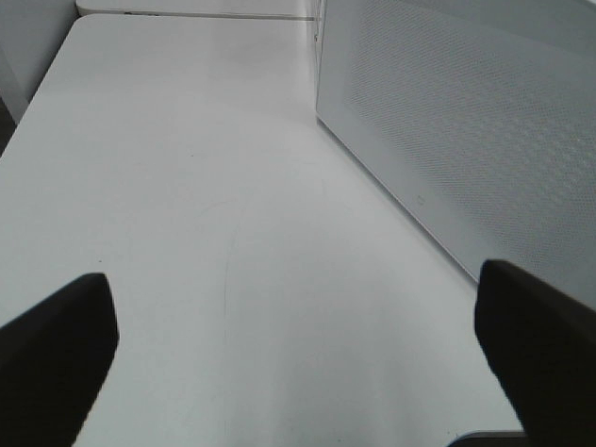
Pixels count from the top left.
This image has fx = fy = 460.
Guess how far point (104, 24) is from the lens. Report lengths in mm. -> 647
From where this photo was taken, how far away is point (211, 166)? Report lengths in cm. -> 48.9
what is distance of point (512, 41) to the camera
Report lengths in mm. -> 283
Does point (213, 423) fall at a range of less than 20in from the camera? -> Yes
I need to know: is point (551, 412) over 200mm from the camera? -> No
